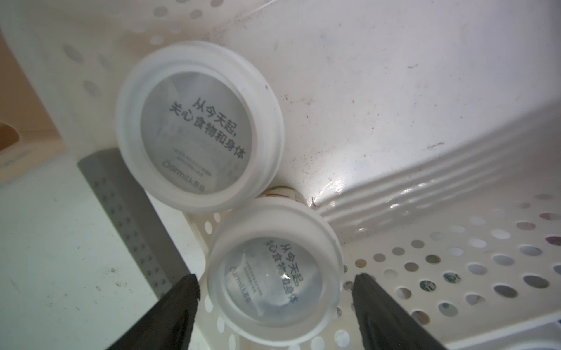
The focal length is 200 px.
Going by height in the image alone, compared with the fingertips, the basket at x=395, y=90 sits higher.
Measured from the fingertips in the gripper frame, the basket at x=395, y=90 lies 87 mm to the right, 73 mm up and 92 mm forward.
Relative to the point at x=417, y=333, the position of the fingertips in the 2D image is higher.
